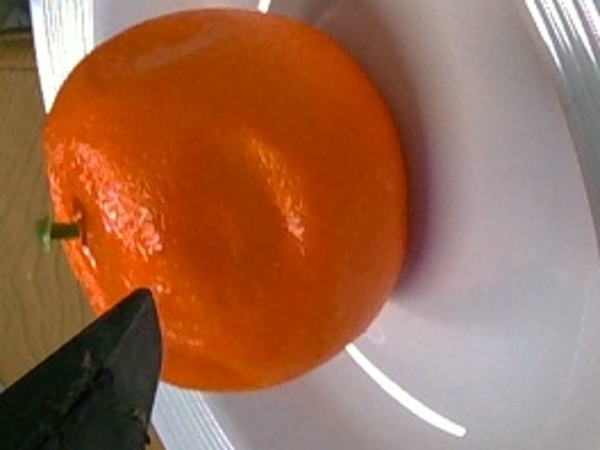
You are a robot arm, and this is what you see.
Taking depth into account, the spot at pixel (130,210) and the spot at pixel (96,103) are 0.021 m apart.
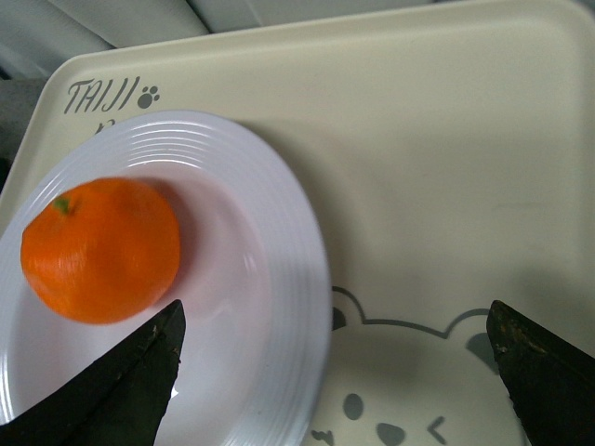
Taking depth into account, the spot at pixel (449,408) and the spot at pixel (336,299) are 0.064 m apart.
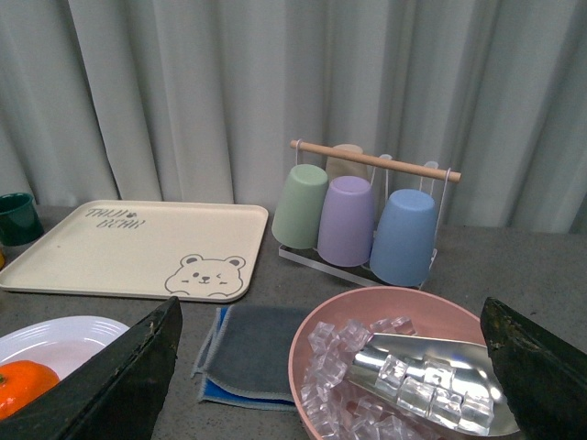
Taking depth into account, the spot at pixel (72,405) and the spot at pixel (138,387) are 0.016 m apart.
